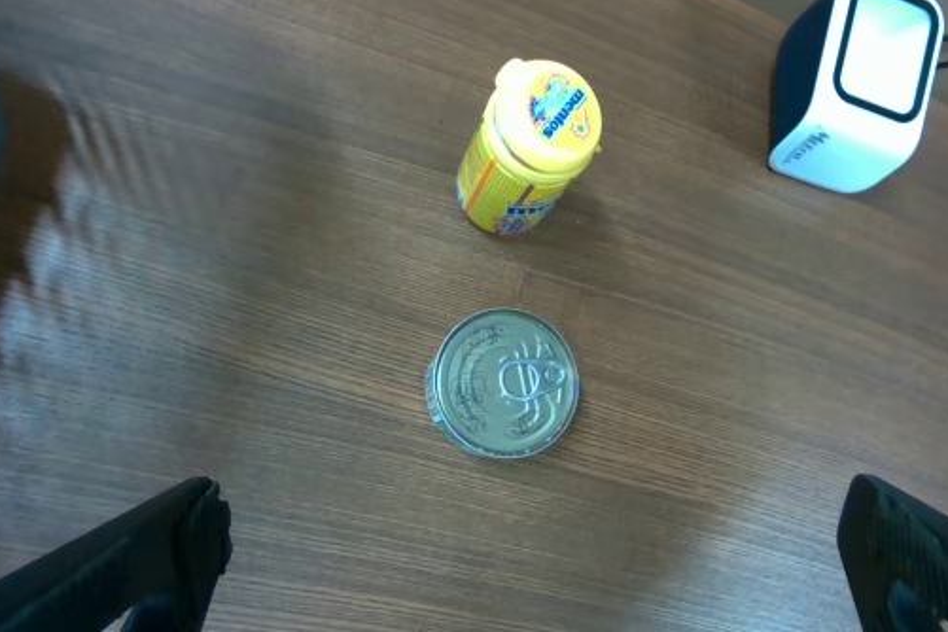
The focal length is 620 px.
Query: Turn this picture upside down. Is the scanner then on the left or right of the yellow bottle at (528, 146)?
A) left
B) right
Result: A
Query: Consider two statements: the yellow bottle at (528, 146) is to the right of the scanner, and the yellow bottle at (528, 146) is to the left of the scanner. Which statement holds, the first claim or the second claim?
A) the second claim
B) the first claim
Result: A
